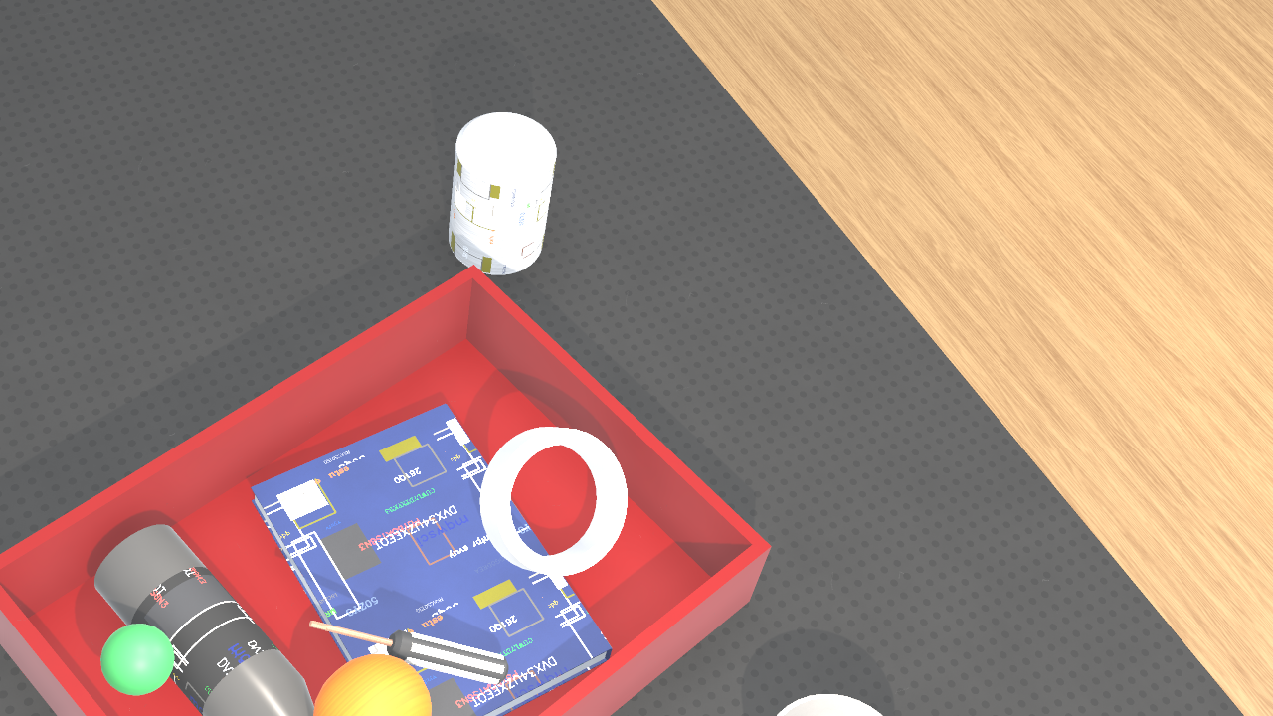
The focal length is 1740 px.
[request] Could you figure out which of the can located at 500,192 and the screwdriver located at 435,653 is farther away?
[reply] The can
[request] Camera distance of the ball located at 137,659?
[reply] Approximately 1.03 metres
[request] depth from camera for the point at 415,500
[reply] Approximately 1.19 metres
